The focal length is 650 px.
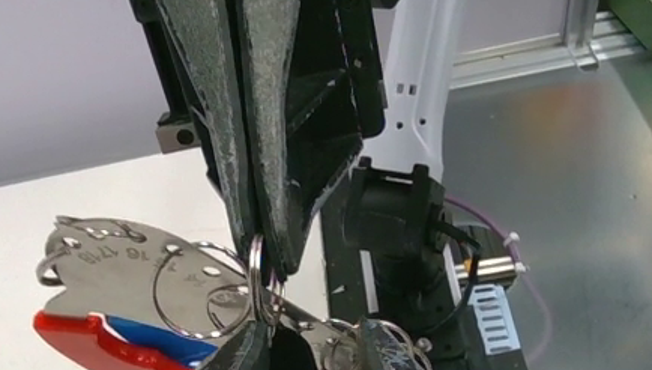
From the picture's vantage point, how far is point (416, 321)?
58.4 cm

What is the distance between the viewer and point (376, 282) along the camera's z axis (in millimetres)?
617

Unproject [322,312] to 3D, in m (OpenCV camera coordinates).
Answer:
(-0.004, 0.123, 0.623)

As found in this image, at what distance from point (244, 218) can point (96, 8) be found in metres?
0.654

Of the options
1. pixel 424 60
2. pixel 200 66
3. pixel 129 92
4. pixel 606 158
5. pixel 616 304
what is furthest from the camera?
pixel 129 92

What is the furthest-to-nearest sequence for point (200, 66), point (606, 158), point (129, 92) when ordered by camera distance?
point (129, 92) > point (606, 158) > point (200, 66)

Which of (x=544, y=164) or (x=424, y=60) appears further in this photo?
(x=544, y=164)

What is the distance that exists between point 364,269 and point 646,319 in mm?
260

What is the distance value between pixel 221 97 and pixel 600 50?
2.406 feet

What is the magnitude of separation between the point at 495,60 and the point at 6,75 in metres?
0.584

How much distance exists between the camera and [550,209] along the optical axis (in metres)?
0.655

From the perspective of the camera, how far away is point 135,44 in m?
0.763

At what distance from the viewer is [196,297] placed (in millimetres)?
169

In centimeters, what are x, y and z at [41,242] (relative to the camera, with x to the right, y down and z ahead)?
(-33.1, 6.8, 75.1)

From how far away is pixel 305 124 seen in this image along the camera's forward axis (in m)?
0.202

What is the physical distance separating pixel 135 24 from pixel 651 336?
2.005ft

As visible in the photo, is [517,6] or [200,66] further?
[517,6]

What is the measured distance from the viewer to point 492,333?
0.573m

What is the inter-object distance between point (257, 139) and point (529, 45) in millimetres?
718

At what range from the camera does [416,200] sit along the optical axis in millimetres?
521

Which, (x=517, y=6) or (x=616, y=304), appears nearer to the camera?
(x=616, y=304)

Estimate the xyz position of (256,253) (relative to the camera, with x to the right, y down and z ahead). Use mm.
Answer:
(-16, 16, 152)

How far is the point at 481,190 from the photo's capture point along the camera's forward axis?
688 millimetres
